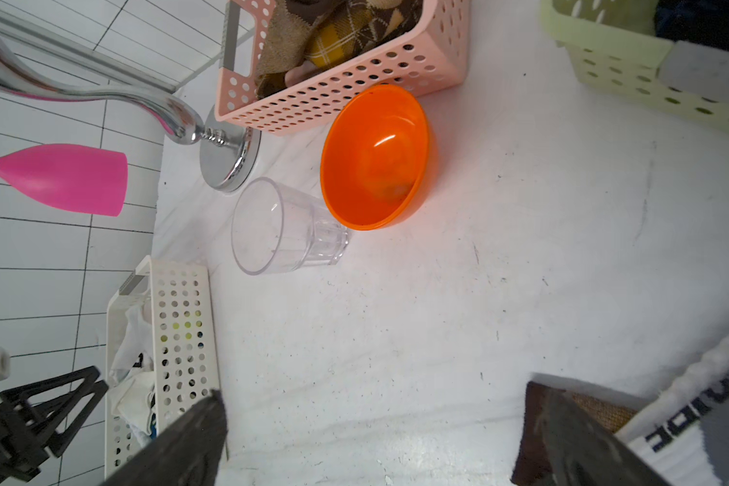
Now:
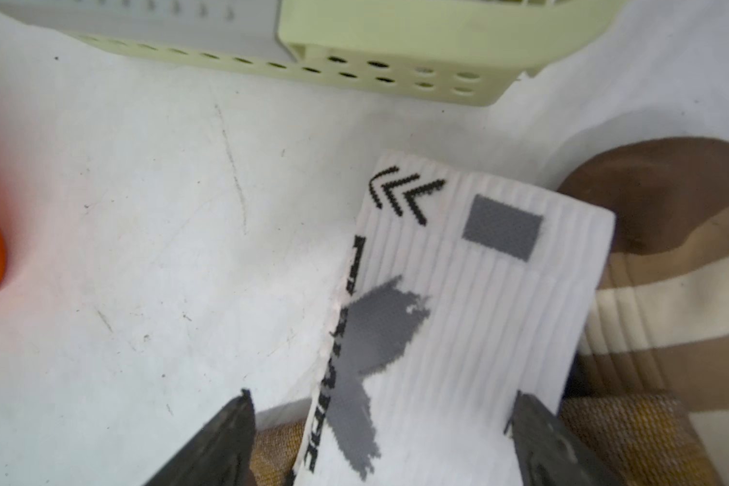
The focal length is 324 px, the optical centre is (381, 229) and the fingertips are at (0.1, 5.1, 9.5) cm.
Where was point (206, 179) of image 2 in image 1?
[614, 192]
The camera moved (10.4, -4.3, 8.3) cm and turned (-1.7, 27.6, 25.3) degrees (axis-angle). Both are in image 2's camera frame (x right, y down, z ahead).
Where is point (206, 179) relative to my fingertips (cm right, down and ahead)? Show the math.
In image 1: (614, 192)
Lens distortion: small
With the camera's turn undone = (614, 192) rotated by (1.7, -27.6, -25.3) degrees = (400, 140)
Disparity in x = 400 - 206 = 194 px
Pixels from centre = 400 - 381 = 19 px
Depth = (focal length * move right - pixels from centre * move ahead) / disparity = (324 * 10.4 - 19 * 8.3) / 194 = (3369.6 - 157.7) / 194 = 3211.9 / 194 = 16.6 cm
Right of the camera = (x - centre x) * depth / focal length = (206 - 381) * 16.6 / 324 = -9.0 cm
Down from the camera = (y - centre y) * depth / focal length = (179 - 229) * 16.6 / 324 = -2.6 cm
Offset = (right, down, depth) - fingertips = (-9.0, -2.6, 16.6) - (0.1, 5.1, 9.5) = (-9.1, -7.7, 7.1) cm
If I closed now, would that point be between the fingertips? no
